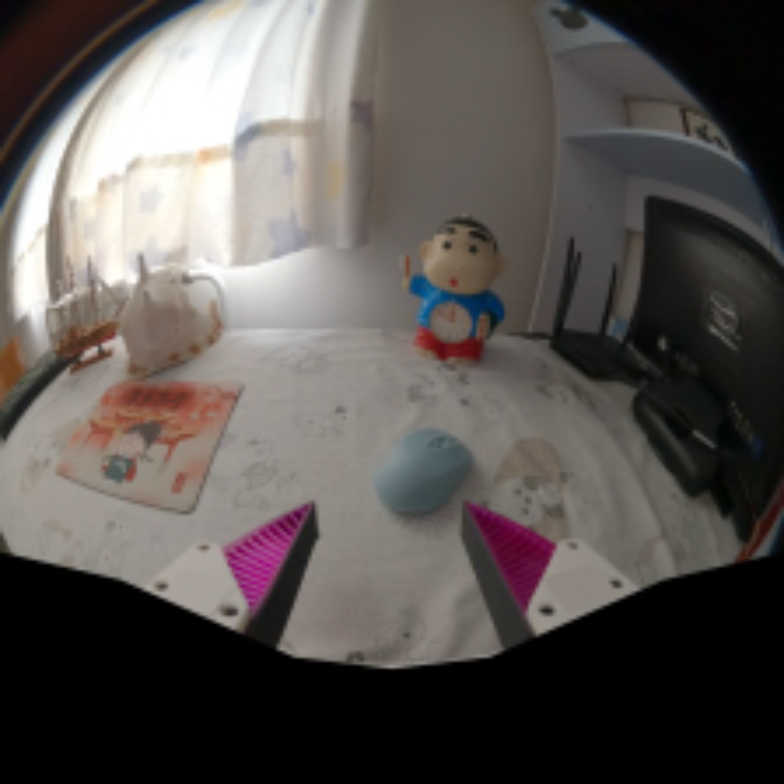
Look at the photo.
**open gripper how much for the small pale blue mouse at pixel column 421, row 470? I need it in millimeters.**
About 79 millimeters.

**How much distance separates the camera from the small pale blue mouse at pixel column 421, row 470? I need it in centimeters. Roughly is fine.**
About 23 centimeters.

